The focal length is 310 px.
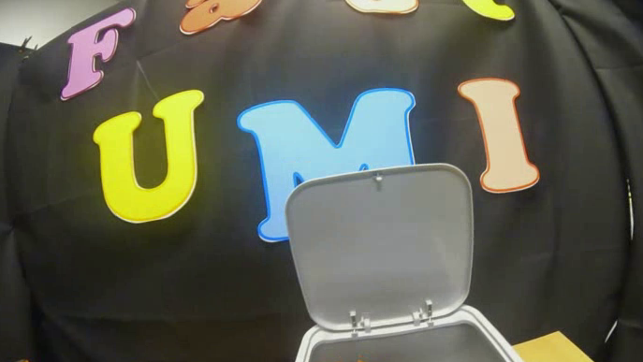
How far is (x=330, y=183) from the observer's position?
286 mm

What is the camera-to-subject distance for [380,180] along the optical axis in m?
0.28

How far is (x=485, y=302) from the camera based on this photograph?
51.0cm

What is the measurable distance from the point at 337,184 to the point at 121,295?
0.62 metres

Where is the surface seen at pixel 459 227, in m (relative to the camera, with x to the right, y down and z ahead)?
(0.146, 0.052, 0.291)

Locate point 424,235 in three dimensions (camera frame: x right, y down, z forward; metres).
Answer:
(0.107, 0.062, 0.292)

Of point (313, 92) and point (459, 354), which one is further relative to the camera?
point (313, 92)

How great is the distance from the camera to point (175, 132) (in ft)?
1.81

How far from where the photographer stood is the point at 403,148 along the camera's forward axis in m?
0.55

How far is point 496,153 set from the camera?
0.55m

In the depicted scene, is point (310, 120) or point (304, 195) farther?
point (310, 120)

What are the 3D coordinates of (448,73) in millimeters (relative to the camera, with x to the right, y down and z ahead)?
(262, -278, 569)

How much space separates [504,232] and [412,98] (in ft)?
1.20

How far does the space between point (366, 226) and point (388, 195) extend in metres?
0.04

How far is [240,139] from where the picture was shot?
1.838 ft

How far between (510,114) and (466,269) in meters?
0.47

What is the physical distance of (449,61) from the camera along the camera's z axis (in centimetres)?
57.2

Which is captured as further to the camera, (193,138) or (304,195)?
(193,138)

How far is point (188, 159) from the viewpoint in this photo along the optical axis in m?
0.55

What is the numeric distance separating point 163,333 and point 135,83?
2.149 ft

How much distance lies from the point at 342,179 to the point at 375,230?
6.8 cm
